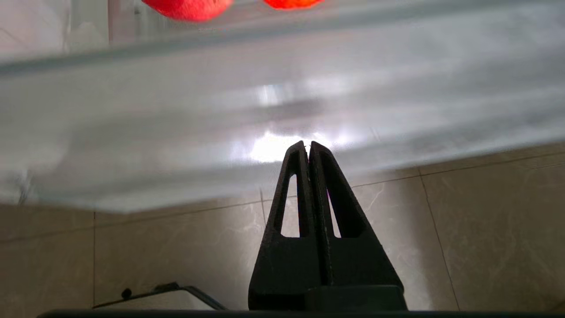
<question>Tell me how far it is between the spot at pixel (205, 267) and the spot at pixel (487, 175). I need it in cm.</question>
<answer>109.1 cm.</answer>
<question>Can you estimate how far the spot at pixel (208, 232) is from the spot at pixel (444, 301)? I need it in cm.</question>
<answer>84.4 cm.</answer>
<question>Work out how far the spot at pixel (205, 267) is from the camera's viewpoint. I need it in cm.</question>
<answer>98.6 cm.</answer>
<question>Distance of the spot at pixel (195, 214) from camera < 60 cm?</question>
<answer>Nope.</answer>
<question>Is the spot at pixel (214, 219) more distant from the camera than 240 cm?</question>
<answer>Nope.</answer>
